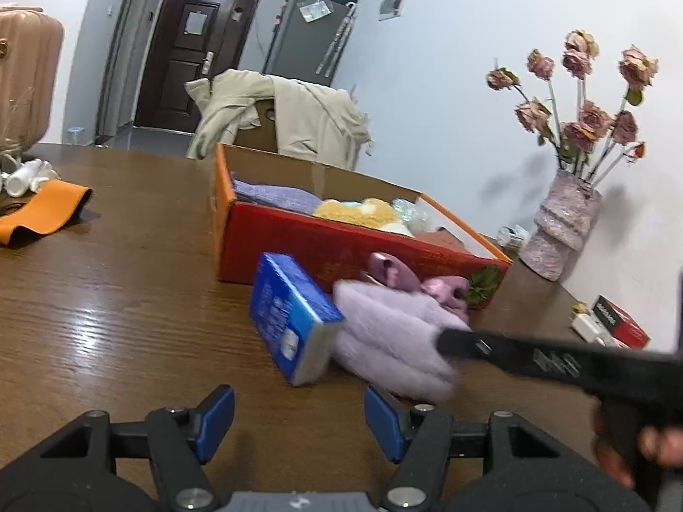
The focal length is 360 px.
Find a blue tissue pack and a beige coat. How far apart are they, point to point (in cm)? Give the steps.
Blue tissue pack: pixel (291, 316), depth ≈ 21.4 cm
Beige coat: pixel (283, 114), depth ≈ 101.2 cm
Difference in the image plane ≈ 58.9 cm
Depth difference = 101.2 − 21.4 = 79.8 cm
Straight-line distance = √(difference in the image plane² + depth difference²) = √(58.9² + 79.8²) = 99.2 cm
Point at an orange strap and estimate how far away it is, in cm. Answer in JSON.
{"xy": [30, 212], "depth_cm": 27.9}
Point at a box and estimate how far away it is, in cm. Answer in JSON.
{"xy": [351, 251], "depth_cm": 29.3}
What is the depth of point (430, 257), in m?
0.323
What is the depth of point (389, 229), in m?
0.358
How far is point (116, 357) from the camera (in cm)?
19.7
